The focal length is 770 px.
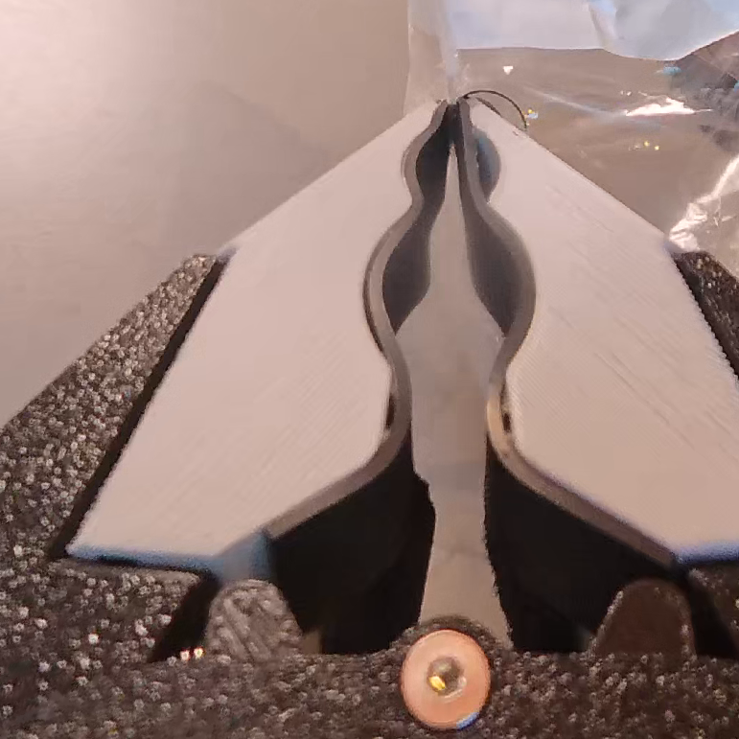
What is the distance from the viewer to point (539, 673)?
5.8 centimetres

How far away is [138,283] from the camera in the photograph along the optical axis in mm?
225

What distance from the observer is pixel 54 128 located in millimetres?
237

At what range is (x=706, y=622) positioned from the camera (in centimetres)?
6.3

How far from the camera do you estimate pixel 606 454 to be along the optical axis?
0.074 metres

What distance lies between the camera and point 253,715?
0.058m
